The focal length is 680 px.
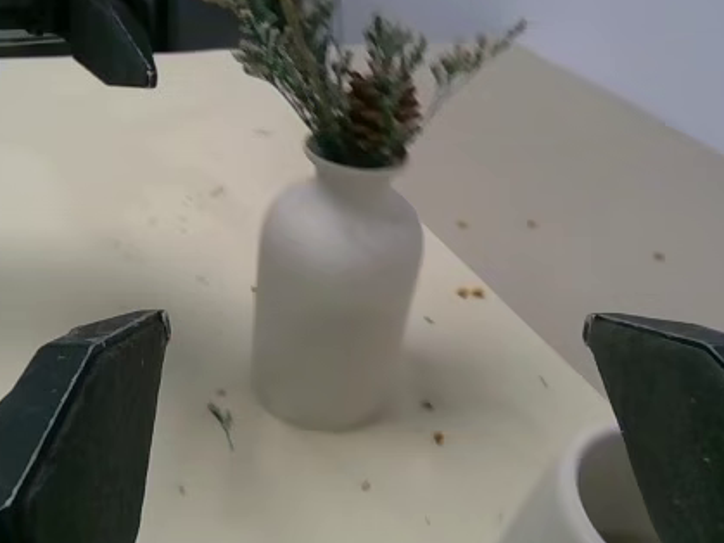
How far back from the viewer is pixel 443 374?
1.271 ft

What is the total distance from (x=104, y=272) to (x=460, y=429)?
0.756ft

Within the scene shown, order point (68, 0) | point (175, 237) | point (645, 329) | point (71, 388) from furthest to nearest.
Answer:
point (175, 237)
point (68, 0)
point (645, 329)
point (71, 388)

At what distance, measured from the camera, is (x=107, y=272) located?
412mm

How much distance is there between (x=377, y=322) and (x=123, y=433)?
0.232 meters

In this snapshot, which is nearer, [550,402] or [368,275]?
[368,275]

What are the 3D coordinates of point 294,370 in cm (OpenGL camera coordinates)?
(-3.2, -4.7, -32.1)

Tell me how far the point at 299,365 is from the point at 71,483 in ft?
0.836

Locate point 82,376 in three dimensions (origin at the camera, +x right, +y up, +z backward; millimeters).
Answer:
(-29, -11, -69)

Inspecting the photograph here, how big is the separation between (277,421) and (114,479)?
0.882ft

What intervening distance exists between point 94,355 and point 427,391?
0.314m

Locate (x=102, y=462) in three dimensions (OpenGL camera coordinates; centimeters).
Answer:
(-2.8, -2.1, -7.2)

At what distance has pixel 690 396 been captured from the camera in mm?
80

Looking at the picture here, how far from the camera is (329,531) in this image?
0.293m

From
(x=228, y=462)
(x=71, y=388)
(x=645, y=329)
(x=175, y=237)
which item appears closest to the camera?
(x=71, y=388)

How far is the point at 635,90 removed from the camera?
30.21 inches

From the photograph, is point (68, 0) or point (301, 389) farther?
point (301, 389)

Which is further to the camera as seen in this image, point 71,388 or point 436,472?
point 436,472

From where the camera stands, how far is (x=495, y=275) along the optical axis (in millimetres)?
481

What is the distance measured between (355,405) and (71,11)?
0.211 meters

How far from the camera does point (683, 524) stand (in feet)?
0.268

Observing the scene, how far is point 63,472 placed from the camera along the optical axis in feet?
0.206

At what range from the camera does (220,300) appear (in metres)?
0.409
